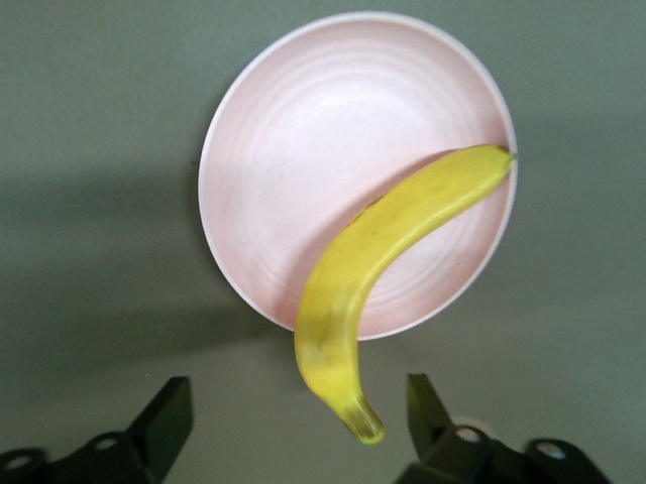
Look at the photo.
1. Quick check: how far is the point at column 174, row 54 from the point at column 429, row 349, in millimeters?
267
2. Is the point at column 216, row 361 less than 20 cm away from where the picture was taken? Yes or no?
No.
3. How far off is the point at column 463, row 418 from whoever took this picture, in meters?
0.340
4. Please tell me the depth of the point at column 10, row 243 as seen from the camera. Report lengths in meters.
0.223
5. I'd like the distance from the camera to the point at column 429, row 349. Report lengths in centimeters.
30.8
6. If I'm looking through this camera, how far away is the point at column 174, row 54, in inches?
8.3
